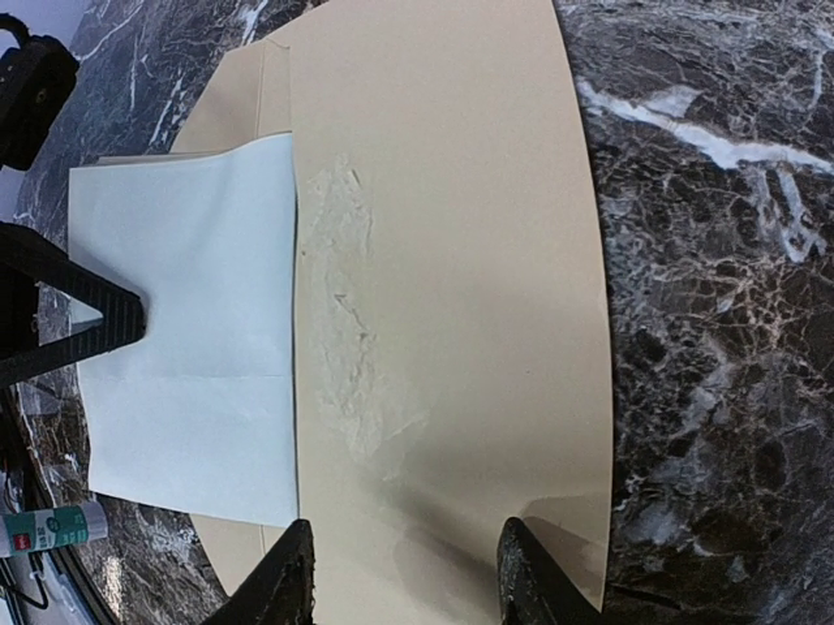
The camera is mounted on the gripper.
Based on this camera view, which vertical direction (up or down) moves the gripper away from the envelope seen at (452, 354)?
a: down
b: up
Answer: a
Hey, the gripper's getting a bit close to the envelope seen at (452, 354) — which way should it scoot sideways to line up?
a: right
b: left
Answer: a
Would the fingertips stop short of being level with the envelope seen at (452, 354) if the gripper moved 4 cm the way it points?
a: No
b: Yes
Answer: a
